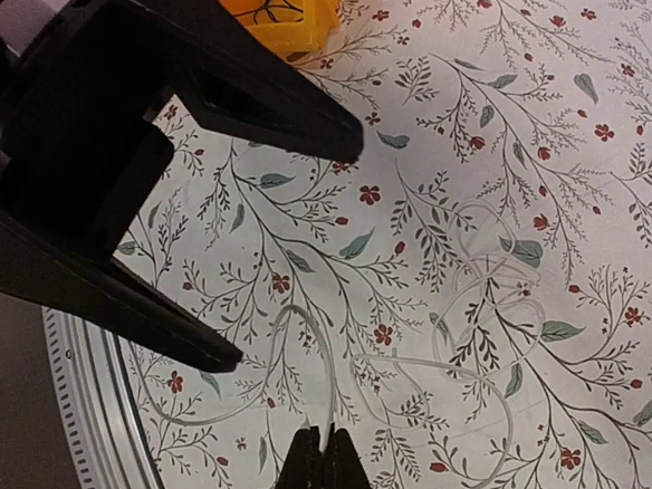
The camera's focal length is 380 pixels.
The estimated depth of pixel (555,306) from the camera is 0.224 meters.
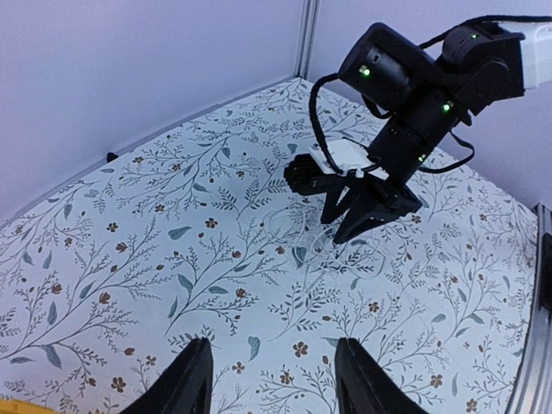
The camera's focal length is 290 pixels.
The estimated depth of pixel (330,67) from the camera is 0.737 meters.
